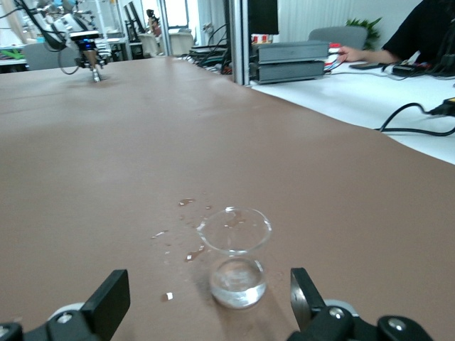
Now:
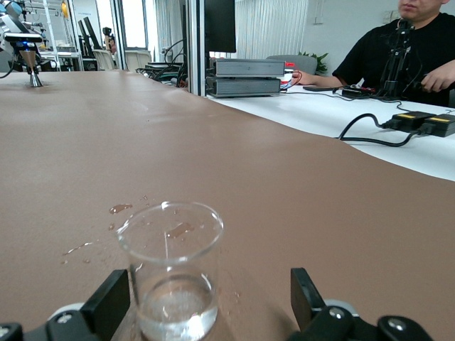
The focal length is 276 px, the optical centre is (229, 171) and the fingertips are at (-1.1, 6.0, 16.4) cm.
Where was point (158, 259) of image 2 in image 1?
[225, 251]
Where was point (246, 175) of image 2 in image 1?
[288, 171]
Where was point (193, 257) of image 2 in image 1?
[250, 250]
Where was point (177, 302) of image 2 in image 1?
[237, 278]
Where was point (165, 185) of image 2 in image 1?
[219, 180]
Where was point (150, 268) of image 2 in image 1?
[217, 252]
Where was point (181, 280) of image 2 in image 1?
[239, 261]
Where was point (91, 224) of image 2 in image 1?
[166, 215]
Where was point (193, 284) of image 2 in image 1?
[248, 265]
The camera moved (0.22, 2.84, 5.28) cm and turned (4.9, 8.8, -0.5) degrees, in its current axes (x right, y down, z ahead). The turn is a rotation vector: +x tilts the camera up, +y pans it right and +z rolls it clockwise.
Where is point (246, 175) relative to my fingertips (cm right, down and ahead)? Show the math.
Match in image 1: (288, 171)
Lens distortion: small
Corrected for the turn = (288, 171) rotated by (-4.9, -8.8, 0.5) degrees = (245, 195)
Shift in y = 195 - 175 = 20 px
Pixels from centre = 195 - 171 = 24 px
Depth = (focal length * move down - pixels from centre * move ahead) / shift = (276 * 2.84 - 24 * 5.28) / 20 = (783.84 - 126.72) / 20 = 657.12 / 20 = 32.9 cm
Right of the camera = (x - centre x) * depth / focal length = (246 - 229) * 32.9 / 276 = 2.0 cm
Down from the camera = (y - centre y) * depth / focal length = (175 - 171) * 32.9 / 276 = 0.5 cm
Offset = (right, down, depth) - fingertips = (2.0, 0.5, 32.9) - (-1.1, 6.0, 16.4) = (3.1, -5.5, 16.5) cm
Is that point where the fingertips would close? no
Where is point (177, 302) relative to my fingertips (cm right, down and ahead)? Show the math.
Match in image 1: (237, 278)
Lens distortion: small
Corrected for the turn = (237, 278) rotated by (-4.9, -8.8, 0.5) degrees = (193, 307)
Shift in x = 193 - 177 = 16 px
Pixels from centre = 193 - 229 = -36 px
Depth = (focal length * move right - pixels from centre * move ahead) / shift = (276 * 0.22 - (-36) * 5.28) / 16 = (60.72 - (-190.08)) / 16 = 250.8 / 16 = 15.7 cm
Right of the camera = (x - centre x) * depth / focal length = (177 - 229) * 15.7 / 276 = -3.0 cm
Down from the camera = (y - centre y) * depth / focal length = (302 - 171) * 15.7 / 276 = 7.5 cm
Offset = (right, down, depth) - fingertips = (-3.0, 7.5, 15.7) - (-1.1, 6.0, 16.4) = (-1.9, 1.5, -0.7) cm
Is that point where the fingertips would close? maybe
